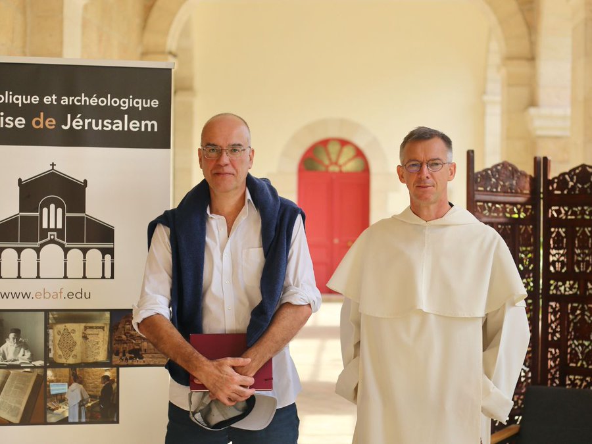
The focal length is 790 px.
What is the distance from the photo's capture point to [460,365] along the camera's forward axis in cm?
229

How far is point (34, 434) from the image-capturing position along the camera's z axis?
3.26m

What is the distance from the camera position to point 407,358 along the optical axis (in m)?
2.33

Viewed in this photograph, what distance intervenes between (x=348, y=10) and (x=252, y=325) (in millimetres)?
11623

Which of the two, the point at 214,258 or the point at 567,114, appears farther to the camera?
the point at 567,114

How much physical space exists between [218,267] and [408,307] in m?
0.61

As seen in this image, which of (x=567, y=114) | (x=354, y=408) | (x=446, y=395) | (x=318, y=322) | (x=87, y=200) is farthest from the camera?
(x=318, y=322)

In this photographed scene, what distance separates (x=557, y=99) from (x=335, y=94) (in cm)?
479

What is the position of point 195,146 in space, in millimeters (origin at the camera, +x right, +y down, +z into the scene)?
(-1612, -1216, 12687)

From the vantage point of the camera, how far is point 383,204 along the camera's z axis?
43.7ft

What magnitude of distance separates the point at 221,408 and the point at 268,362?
199mm

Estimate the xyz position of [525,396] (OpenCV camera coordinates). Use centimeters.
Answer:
(109, 83, 372)

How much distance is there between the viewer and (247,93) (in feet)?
43.7

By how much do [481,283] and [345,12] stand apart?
11.6 m

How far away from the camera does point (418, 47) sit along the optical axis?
43.7 feet

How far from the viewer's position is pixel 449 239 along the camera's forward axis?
2.36 metres

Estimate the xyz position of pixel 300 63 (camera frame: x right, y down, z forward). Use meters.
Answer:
(0.07, -2.68, 13.32)

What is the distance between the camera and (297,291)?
97.4 inches

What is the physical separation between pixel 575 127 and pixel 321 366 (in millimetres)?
3337

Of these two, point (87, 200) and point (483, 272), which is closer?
point (483, 272)

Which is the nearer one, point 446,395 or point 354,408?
point 446,395

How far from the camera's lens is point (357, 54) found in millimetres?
13281

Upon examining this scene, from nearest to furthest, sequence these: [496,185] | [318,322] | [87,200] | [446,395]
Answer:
[446,395]
[87,200]
[496,185]
[318,322]
